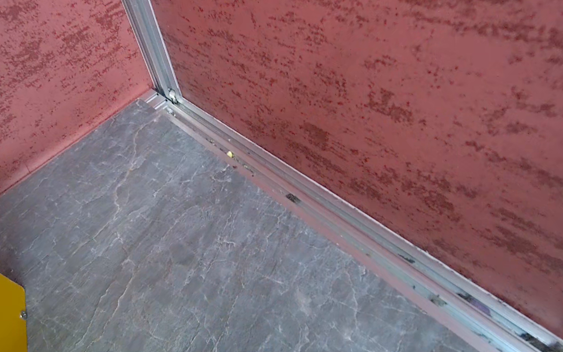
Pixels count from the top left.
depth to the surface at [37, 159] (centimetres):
45.3
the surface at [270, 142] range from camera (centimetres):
47.9
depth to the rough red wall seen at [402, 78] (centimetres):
28.4
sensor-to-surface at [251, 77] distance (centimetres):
41.6
